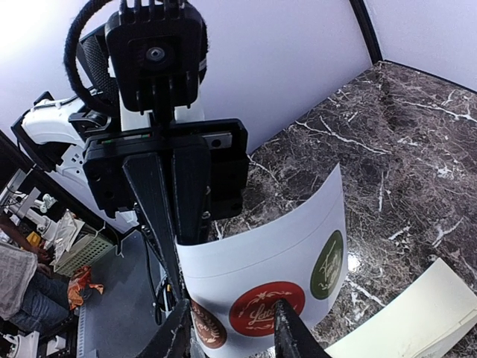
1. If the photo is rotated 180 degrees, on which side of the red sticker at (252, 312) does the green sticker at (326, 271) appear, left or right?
Left.
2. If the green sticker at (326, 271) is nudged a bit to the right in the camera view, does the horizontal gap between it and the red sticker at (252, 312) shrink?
No.
